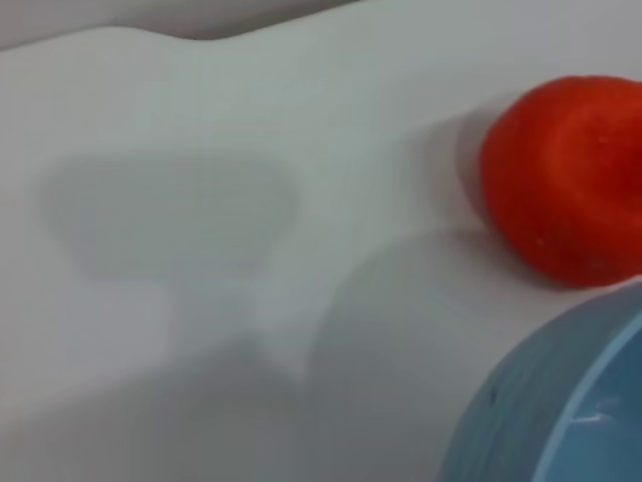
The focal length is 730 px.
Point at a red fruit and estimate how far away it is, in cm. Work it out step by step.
Location: (562, 154)
Edges: (560, 79), (560, 281)
Size in pixels = 281 - 79 = 202 px
Physical size: about 7.8 cm
Distance = focal length * physical size / size in pixels = 730 * 7.8 / 202 = 28.2 cm
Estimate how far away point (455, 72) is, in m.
0.344
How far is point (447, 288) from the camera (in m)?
0.301
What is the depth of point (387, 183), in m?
0.318
